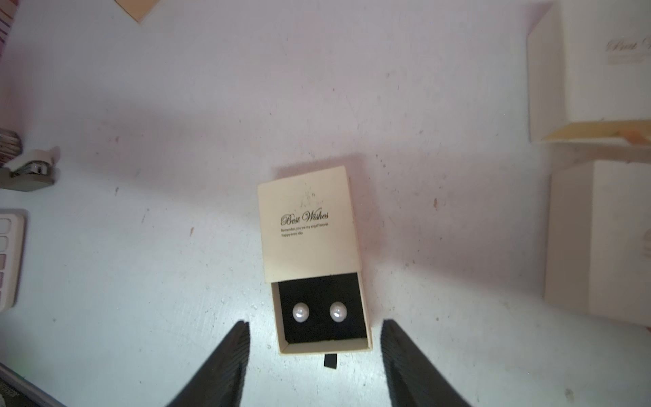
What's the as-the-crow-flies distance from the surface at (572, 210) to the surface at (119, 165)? 44 centimetres
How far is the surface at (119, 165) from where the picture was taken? 28 centimetres
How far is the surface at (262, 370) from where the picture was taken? 21 centimetres
